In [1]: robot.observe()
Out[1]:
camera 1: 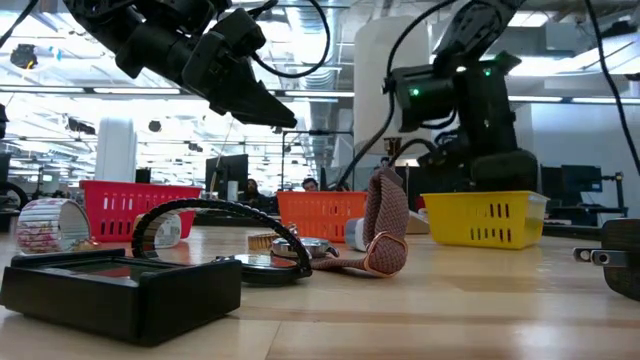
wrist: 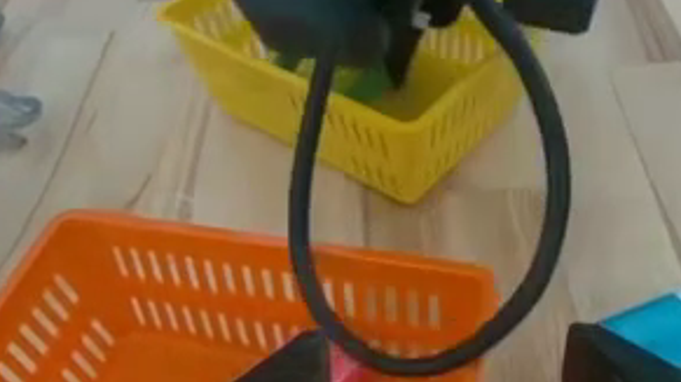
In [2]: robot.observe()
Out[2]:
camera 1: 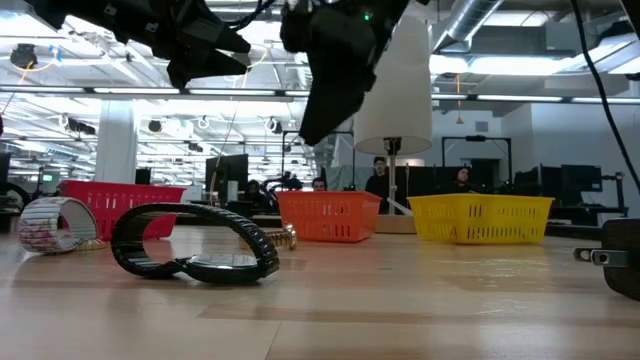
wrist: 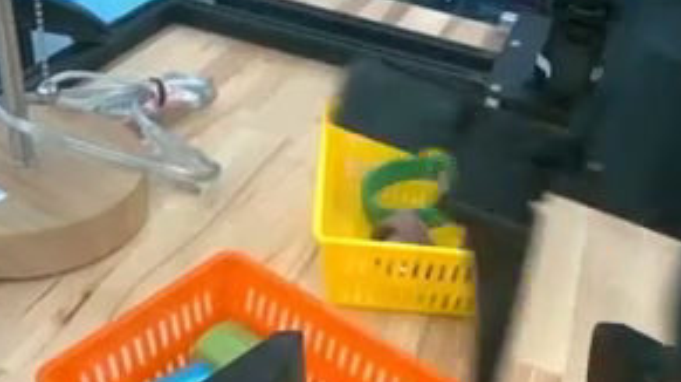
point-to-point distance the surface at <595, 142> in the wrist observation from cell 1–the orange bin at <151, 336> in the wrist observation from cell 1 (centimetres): 20.9
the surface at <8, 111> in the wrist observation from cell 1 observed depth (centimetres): 39.2
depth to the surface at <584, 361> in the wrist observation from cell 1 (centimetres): 9.5
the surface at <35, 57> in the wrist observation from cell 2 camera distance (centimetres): 61.4
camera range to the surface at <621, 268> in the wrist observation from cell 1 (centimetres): 28.8
